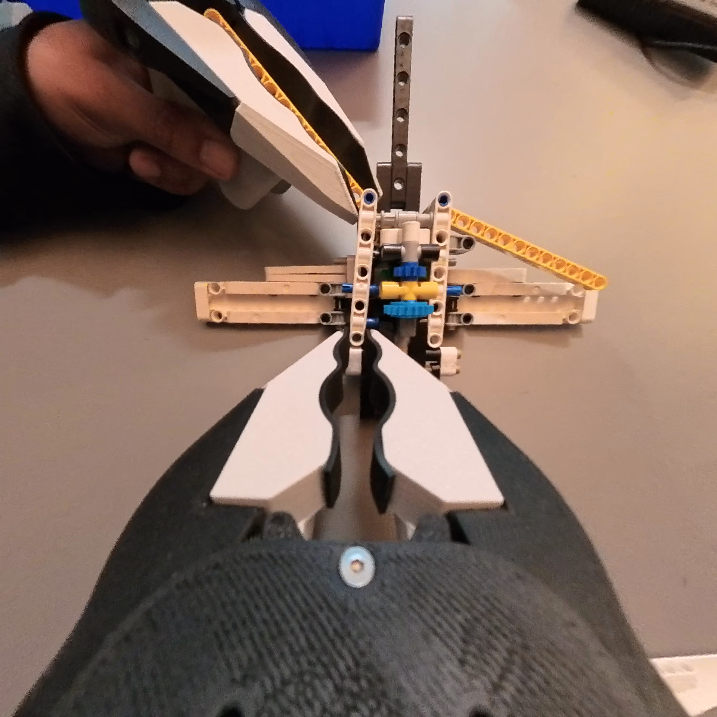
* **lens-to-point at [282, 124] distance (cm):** 12
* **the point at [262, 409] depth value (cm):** 9
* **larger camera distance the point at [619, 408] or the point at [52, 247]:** point at [52, 247]
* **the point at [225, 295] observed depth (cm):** 18
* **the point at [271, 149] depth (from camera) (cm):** 13
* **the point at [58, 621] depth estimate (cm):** 14
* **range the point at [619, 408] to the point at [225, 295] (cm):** 24
